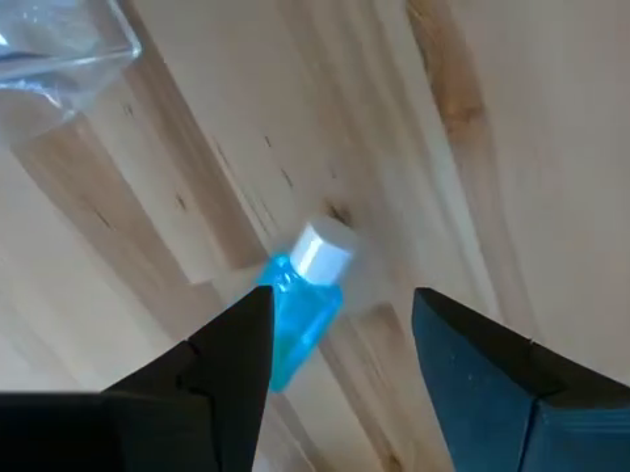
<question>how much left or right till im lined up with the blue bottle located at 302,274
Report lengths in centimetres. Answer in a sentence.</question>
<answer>Lining my fingers up with the blue bottle located at 302,274 takes a sideways move of 1.1 cm to the left.</answer>
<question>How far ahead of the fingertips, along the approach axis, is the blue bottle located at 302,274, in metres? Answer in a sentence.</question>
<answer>For the fingertips to be even with the blue bottle located at 302,274, the arm must advance 0.069 m.</answer>
